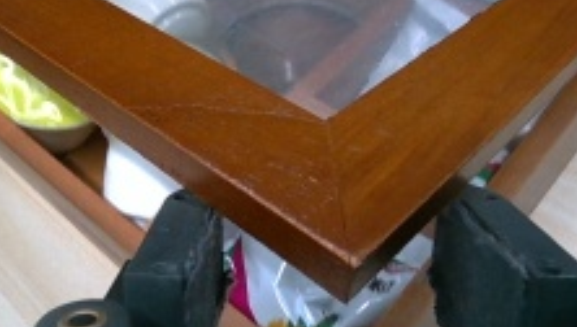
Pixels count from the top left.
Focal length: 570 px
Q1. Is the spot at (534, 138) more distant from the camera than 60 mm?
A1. yes

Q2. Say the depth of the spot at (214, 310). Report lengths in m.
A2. That's 0.085 m.

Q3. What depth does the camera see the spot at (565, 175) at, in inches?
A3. Maybe 8.1 in.

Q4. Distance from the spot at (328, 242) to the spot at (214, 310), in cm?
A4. That's roughly 2.2 cm.

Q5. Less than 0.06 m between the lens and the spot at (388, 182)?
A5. no

